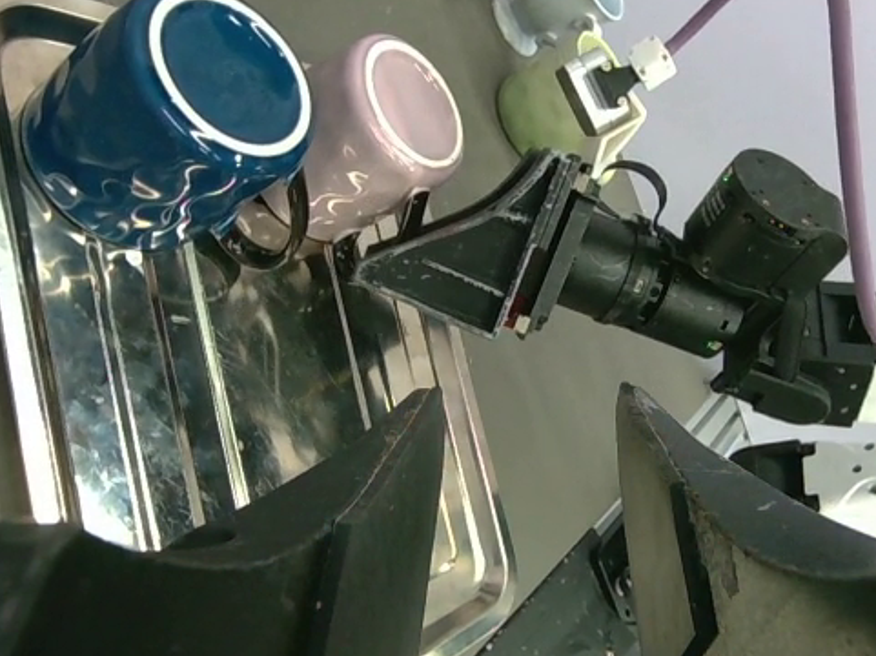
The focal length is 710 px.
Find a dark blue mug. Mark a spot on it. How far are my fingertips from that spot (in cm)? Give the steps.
Where the fingertips would meet: at (527, 404), depth ≈ 14.9 cm
Dark blue mug: at (175, 112), depth ≈ 25.0 cm
Forward = object depth − fingertip depth = 25.0 − 14.9 = 10.1 cm
Right of the fingertips ≈ -12.4 cm
Down from the fingertips ≈ -9.0 cm
Distance = √(forward² + right² + down²) = √(10.1² + (-12.4)² + (-9.0)²) = 18.4 cm
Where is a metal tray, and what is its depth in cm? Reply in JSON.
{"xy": [172, 398], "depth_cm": 30.9}
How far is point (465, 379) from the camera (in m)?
0.473
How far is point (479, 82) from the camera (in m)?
0.595
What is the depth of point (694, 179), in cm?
82.7
